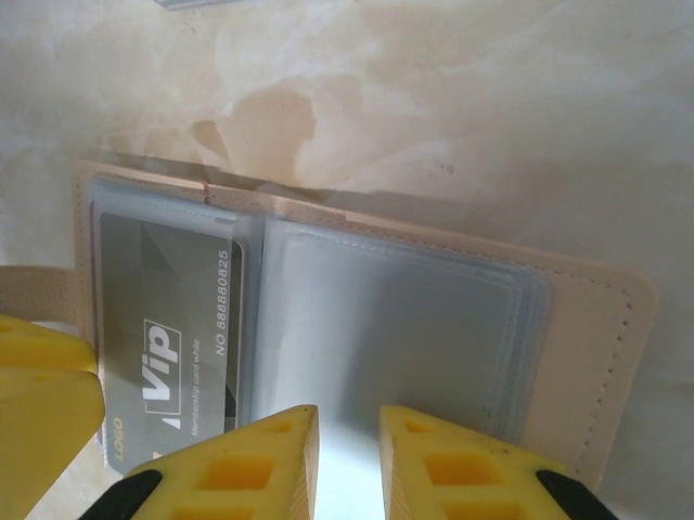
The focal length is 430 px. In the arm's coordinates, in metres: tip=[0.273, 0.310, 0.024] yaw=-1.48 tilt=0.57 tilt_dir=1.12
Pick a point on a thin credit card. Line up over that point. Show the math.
Thin credit card: pixel (169, 281)
Going straight down, the gripper lands at: (366, 408)
Offset right in the picture ~ -0.059 m
Offset up in the picture ~ 0.026 m
Picture right, in the arm's axes = (cos(yaw), sin(yaw)) = (cos(-1.48), sin(-1.48)) = (0.091, -0.996)
Picture up, in the arm's axes = (-sin(yaw), cos(yaw)) = (0.996, 0.091)
Move = offset right * picture right + offset up * picture up = -0.059 * (0.091, -0.996) + 0.026 * (0.996, 0.091) = (0.021, 0.061) m
Goal = tip + move = (0.273, 0.310) + (0.021, 0.061) = (0.294, 0.371) m
Distance to move = sqrt(0.021**2 + 0.061**2) = 0.065 m
Lined up to begin with (within 0.02 m)? 0.065 >= 0.02, so no
